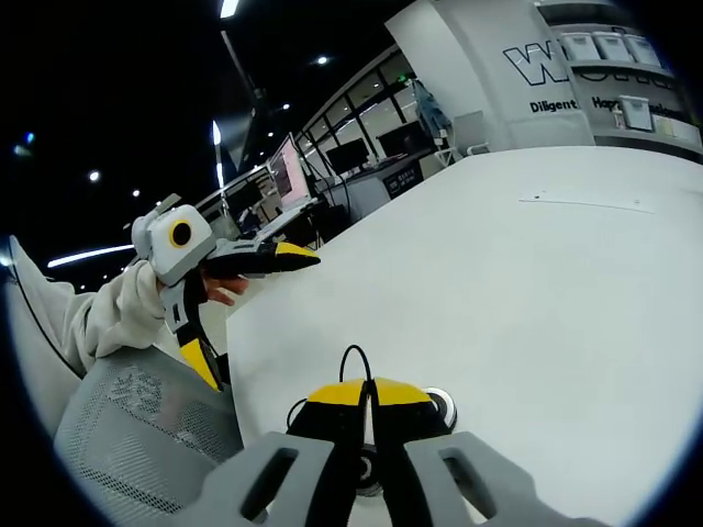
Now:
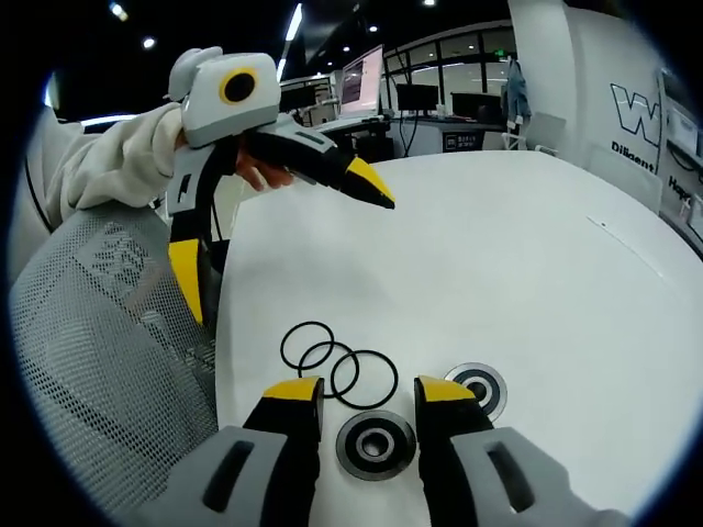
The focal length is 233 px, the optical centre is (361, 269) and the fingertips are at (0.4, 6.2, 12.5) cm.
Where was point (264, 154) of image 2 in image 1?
[221, 273]
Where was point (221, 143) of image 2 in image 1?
[188, 276]
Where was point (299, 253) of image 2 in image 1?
[283, 349]
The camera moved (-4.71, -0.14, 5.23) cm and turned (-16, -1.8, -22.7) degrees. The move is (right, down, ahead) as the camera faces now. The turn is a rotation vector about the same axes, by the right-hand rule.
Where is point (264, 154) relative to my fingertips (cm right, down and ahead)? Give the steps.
Same point in image 1: (221, 273)
Lens distortion: too large to triangulate
Depth: about 16.5 cm
Right of the camera: about -8.1 cm
Down from the camera: about -9.6 cm
Offset = (right, down, depth) - fingertips = (-8.1, -9.6, 16.5) - (0.4, 6.2, 12.5) = (-8.5, -15.8, 4.0) cm
If I closed now, would that point be between the fingertips? no
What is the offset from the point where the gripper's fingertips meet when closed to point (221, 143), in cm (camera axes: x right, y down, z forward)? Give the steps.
Same point in image 1: (188, 276)
Lens distortion: too large to triangulate
Depth: about 13.6 cm
Right of the camera: about -10.8 cm
Down from the camera: about -9.8 cm
Offset = (right, down, depth) - fingertips = (-10.8, -9.8, 13.6) - (0.4, 6.2, 12.5) = (-11.2, -16.0, 1.1) cm
If I closed now, would that point be between the fingertips? no
